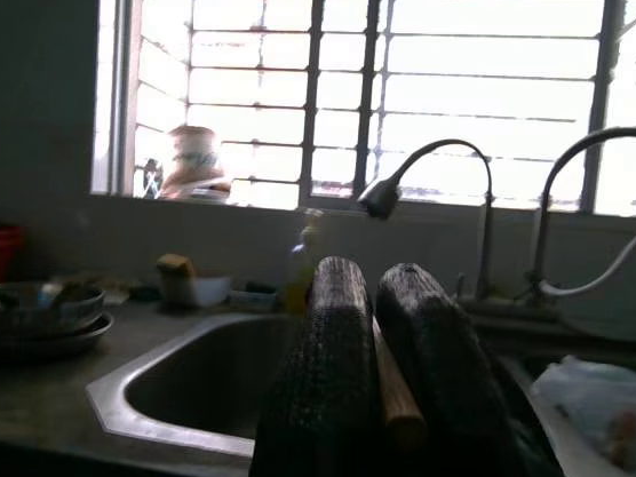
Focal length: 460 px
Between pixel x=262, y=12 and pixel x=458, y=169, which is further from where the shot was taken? In this photo, of pixel x=458, y=169 and pixel x=262, y=12, the more distant one is pixel x=262, y=12.
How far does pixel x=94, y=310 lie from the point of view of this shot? From where the picture was taken, pixel x=94, y=310 is about 22.6 inches away.
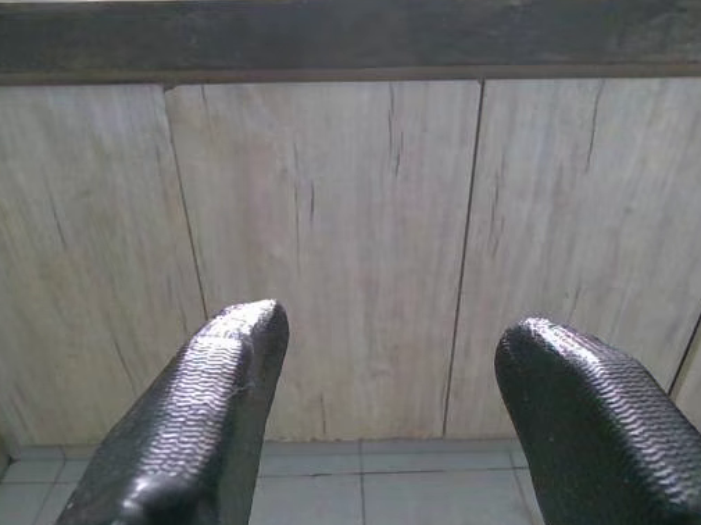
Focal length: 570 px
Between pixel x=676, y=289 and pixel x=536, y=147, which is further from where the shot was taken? In this photo, of pixel x=536, y=147 and pixel x=676, y=289, the more distant one is pixel x=676, y=289.
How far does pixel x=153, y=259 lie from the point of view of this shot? From where the picture was taken, pixel x=153, y=259 is about 31.6 inches away.
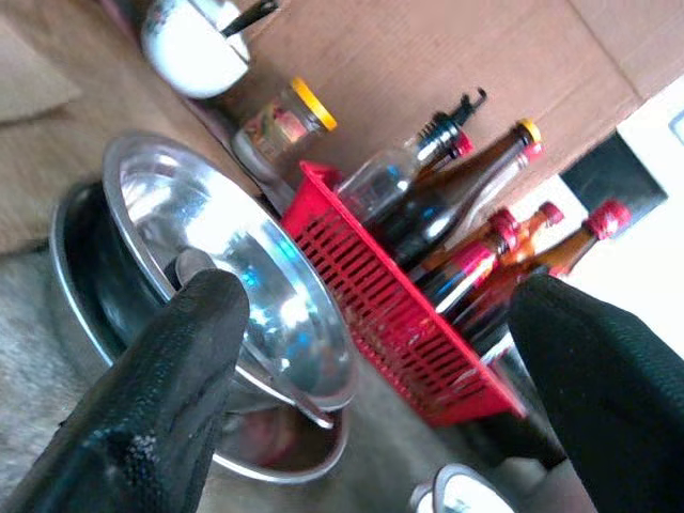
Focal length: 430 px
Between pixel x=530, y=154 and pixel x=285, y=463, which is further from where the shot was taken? In this photo, of pixel x=285, y=463 and pixel x=530, y=154, the more distant one is pixel x=530, y=154.
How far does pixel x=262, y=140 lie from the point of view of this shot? From where the picture was taken, pixel x=262, y=140 is about 19.3 inches away.
